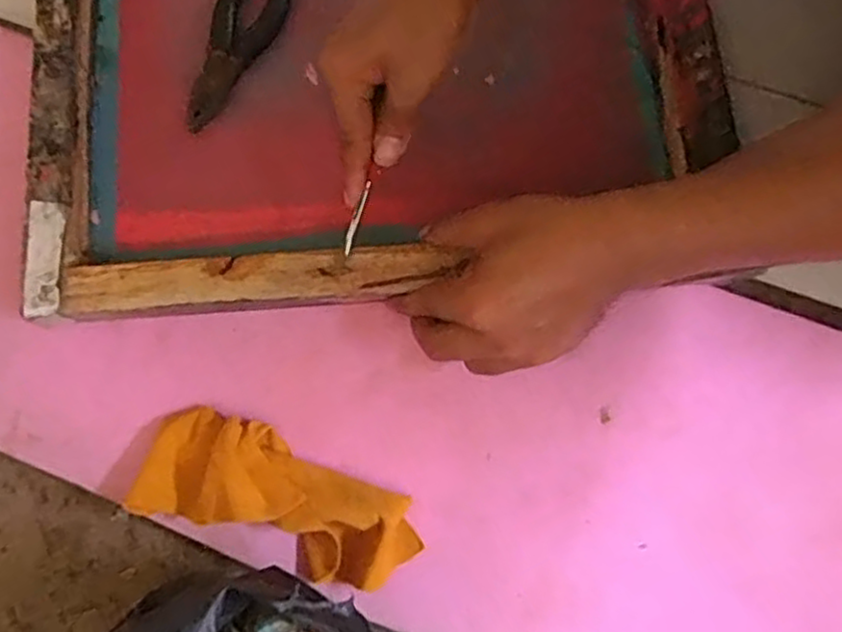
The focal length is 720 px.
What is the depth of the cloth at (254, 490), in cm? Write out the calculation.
Opposite edges: (147, 448), (420, 553)
Actual size ≈ 17.9 cm
Size in pixels = √((420 − 147)² + (553 − 448)²) = 292 px
Distance = focal length × actual size ÷ size in pixels = 720 × 17.9 ÷ 292 = 44.1 cm
